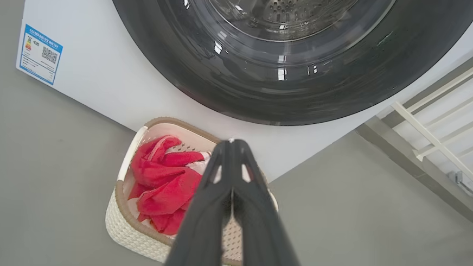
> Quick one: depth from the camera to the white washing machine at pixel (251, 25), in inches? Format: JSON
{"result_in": 17}
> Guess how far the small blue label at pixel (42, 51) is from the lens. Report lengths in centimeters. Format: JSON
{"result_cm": 49}
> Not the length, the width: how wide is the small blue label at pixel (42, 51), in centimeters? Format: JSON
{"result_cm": 7}
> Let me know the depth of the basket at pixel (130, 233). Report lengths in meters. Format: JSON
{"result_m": 0.40}
